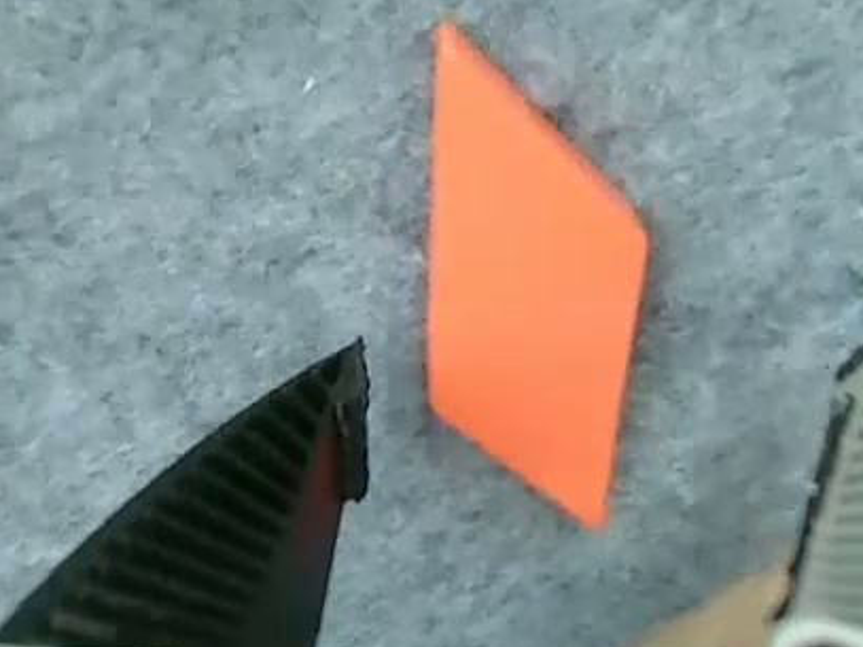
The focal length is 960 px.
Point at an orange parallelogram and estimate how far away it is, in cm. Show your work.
Location: (537, 245)
Edge pixels: (429, 272), (643, 278)
Apparent size = sqrt((643 - 429)^2 + (278 - 272)^2) = 214 px
Actual size ≈ 2.5 cm
Depth = focal length * actual size / apparent size = 960 * 2.5 / 214 = 11.2 cm
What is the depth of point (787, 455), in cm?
13.9
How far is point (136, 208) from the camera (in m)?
0.115
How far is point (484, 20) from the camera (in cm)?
10.7
